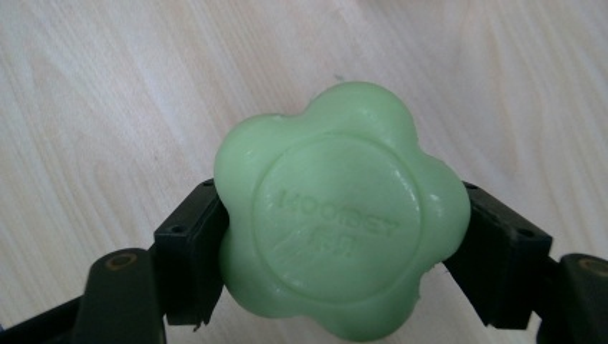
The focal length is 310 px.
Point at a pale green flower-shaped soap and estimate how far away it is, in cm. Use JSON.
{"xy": [347, 205], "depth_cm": 6.8}
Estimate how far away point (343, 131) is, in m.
0.07
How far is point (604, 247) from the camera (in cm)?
15.0
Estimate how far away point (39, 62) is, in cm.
13.4
